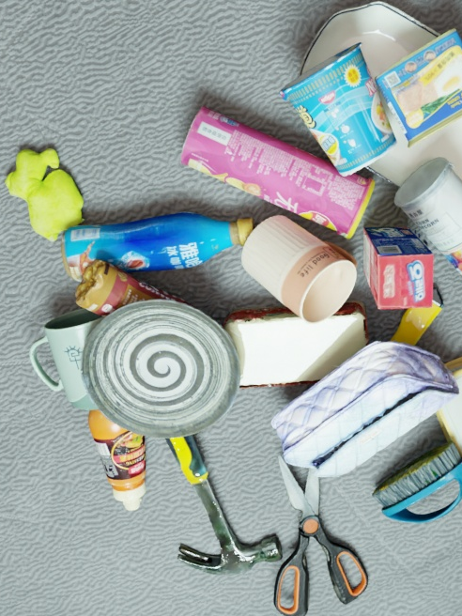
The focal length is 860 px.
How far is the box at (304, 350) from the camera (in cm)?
100.8
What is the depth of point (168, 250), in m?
0.960
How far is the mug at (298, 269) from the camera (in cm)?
97.2
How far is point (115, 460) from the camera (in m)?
1.028
